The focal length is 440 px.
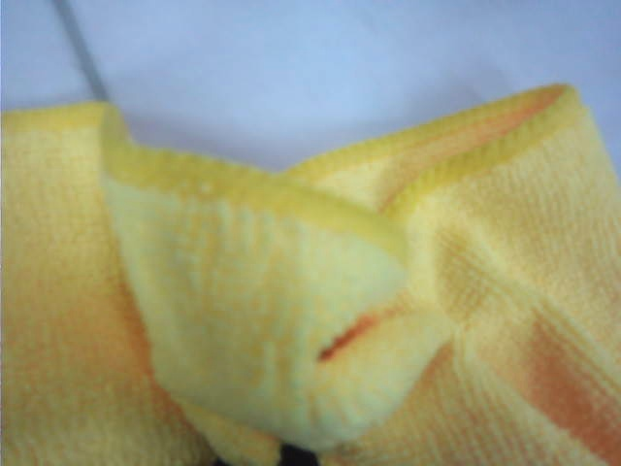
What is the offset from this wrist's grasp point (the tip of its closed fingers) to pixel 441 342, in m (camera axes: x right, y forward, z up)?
(0.038, 0.007, 0.013)

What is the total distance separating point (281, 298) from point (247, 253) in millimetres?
11

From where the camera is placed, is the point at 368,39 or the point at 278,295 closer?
the point at 278,295

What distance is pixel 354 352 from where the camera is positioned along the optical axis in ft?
0.302

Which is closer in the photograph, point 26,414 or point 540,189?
point 26,414

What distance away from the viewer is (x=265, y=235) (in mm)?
81

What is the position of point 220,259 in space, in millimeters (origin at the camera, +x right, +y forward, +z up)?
(-18, 81, -5)

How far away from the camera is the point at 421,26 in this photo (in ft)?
0.367

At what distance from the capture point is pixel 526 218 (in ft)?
0.356

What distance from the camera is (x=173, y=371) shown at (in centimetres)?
8.7

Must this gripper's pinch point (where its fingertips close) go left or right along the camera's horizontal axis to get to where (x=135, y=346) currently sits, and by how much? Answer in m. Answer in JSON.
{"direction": "left", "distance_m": 0.029}

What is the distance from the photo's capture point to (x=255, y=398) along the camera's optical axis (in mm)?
84

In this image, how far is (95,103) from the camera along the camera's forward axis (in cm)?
9.8

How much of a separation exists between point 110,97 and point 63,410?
6.7cm

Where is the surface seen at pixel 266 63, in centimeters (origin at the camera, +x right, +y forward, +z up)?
(-1.3, 10.6, 4.1)

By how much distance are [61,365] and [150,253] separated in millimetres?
31

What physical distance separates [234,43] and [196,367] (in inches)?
2.88

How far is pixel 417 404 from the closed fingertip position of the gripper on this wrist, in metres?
0.031

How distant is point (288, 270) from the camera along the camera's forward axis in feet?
0.272

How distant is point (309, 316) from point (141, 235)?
36 mm

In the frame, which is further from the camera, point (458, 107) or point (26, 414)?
point (458, 107)

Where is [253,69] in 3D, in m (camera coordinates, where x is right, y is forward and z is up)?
(-0.015, 0.105, 0.039)

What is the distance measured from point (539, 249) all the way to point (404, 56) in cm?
5.9

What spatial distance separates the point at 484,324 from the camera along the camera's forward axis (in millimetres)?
106
